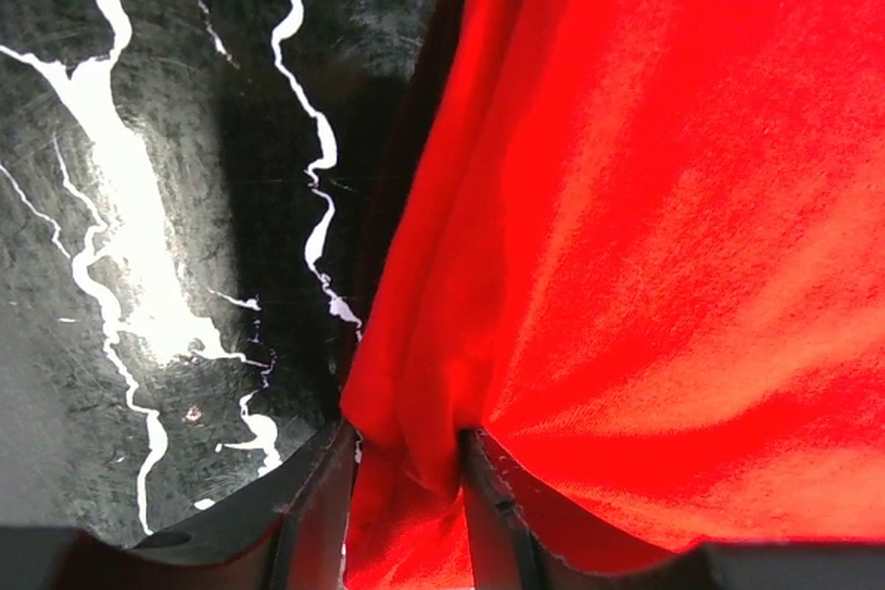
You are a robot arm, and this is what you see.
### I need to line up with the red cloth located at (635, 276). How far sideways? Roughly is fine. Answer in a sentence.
In the left-right direction, the red cloth located at (635, 276) is displaced from the claw by 5 centimetres to the right.

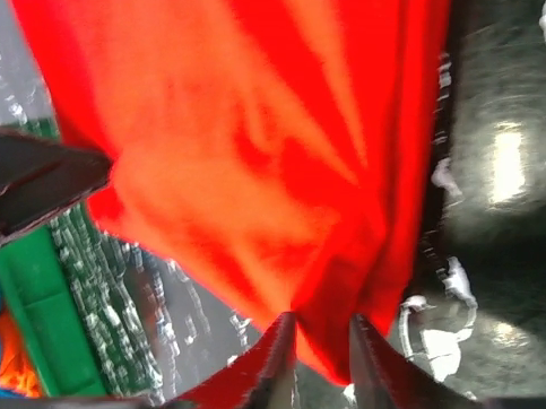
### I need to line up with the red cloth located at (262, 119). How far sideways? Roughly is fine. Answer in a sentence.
In the left-right direction, the red cloth located at (262, 119) is displaced from the claw by 2 centimetres to the left.

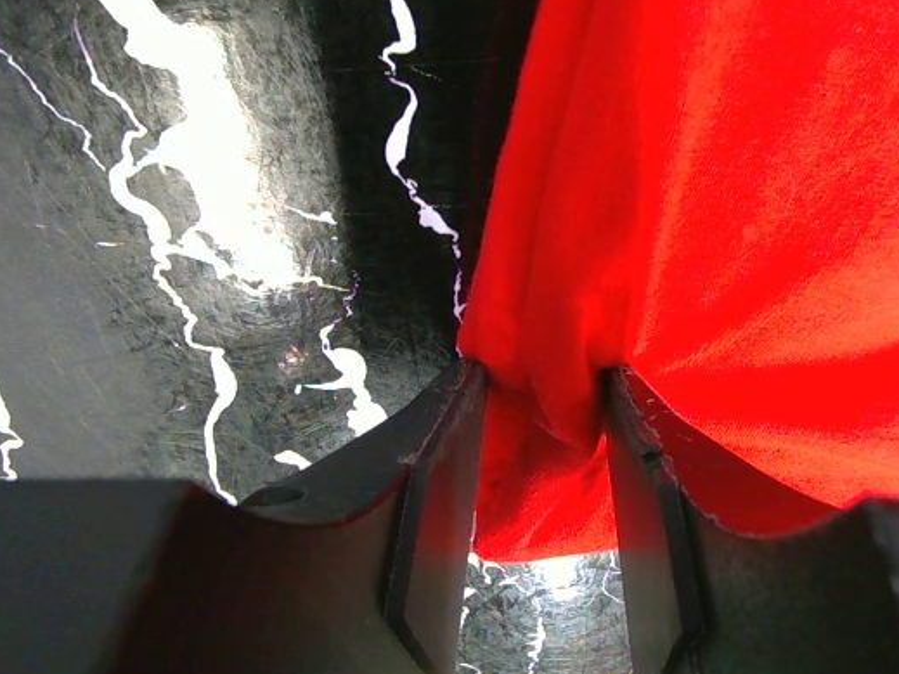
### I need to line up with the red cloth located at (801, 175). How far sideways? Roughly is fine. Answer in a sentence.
In the left-right direction, the red cloth located at (801, 175) is displaced from the claw by 5 centimetres to the right.

